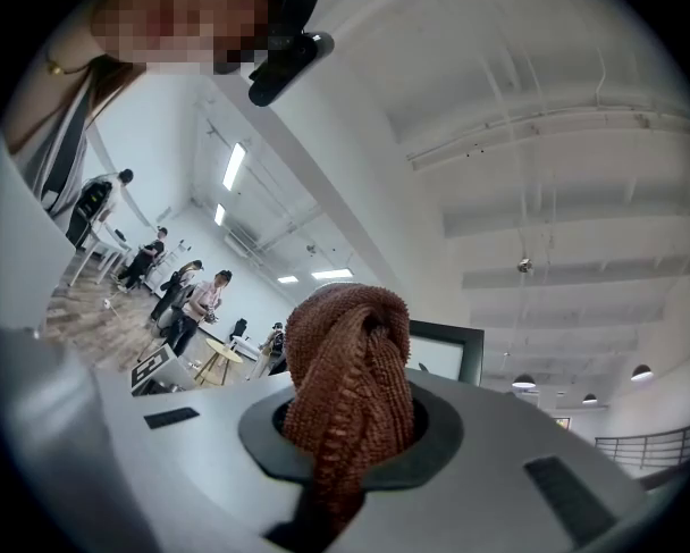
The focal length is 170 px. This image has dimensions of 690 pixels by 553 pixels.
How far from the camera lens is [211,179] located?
3783 millimetres

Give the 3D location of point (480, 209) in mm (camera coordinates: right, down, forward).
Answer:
(1877, -946, 1915)

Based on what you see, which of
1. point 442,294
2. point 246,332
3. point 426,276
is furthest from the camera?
point 246,332

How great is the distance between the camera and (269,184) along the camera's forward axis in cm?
322.4

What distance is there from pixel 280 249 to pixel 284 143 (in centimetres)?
491.6

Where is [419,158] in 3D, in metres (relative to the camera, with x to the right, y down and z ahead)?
(0.852, -1.386, 1.677)

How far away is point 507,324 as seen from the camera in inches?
121.73

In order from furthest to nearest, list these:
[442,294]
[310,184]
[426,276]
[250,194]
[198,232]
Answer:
[198,232]
[250,194]
[442,294]
[426,276]
[310,184]

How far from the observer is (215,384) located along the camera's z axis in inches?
72.30

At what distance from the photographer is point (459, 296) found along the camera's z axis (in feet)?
10.056

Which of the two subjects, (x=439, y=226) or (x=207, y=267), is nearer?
(x=439, y=226)

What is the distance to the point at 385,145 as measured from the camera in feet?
4.818

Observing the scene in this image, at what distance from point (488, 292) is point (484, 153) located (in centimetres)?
275.0

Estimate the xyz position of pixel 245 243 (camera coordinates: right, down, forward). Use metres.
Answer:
(-3.604, -1.193, 5.754)

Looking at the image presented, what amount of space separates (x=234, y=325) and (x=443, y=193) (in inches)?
298.19

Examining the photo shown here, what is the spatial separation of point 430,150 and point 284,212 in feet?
10.894

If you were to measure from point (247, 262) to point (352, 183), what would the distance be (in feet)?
21.728

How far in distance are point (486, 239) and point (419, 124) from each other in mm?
1957

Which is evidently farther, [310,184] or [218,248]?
[218,248]

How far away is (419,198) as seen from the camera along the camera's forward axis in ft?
6.216

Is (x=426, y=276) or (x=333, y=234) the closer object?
(x=426, y=276)

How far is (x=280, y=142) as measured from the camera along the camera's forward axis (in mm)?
916

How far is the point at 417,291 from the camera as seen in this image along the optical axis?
1.731 meters
